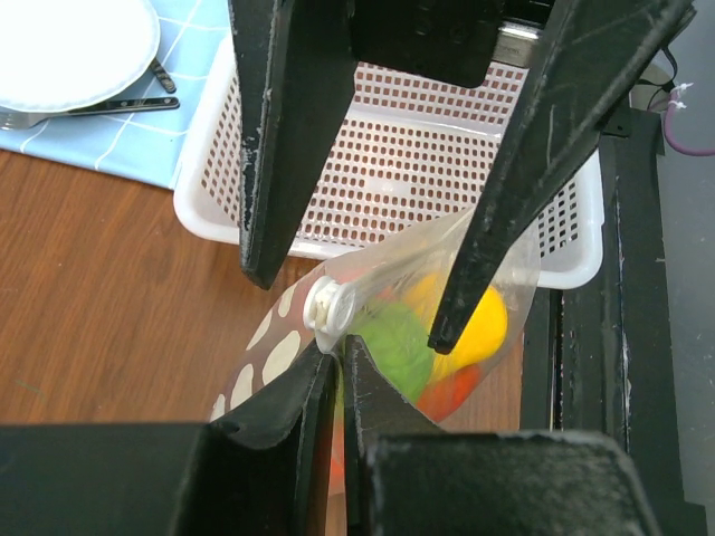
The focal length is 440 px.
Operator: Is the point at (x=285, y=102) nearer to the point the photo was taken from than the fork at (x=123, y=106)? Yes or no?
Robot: Yes
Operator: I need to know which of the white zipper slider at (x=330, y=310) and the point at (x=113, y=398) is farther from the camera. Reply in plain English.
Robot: My answer is the point at (x=113, y=398).
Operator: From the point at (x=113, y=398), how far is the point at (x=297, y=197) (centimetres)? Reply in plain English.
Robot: Estimated: 35.9 cm.
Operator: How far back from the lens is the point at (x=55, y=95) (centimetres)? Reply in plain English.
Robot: Depth: 45.5 cm.
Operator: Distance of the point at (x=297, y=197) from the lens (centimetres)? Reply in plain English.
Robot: The point at (x=297, y=197) sits about 11.4 cm away.
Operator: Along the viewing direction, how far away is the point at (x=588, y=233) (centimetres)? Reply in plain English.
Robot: It's about 35.6 cm away.
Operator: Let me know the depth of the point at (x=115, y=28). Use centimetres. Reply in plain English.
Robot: I'd say 50.0 cm.
